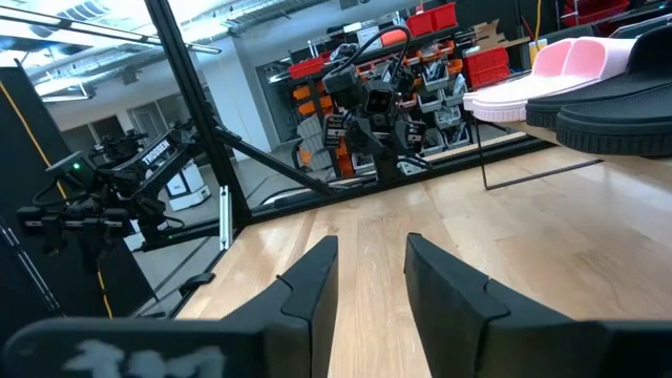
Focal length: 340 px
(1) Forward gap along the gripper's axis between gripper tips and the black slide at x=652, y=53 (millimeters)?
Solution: 250 millimeters
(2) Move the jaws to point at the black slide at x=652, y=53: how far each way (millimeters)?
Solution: Right 288 millimeters, up 66 millimeters
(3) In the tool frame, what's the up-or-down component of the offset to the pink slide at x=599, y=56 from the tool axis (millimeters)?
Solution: Up 65 millimeters
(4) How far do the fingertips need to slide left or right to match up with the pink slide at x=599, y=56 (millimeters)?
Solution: Right 274 millimeters
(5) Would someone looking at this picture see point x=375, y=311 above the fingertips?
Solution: No
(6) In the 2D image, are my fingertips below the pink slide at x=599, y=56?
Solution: Yes
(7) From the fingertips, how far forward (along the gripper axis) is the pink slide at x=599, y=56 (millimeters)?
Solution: 299 millimeters
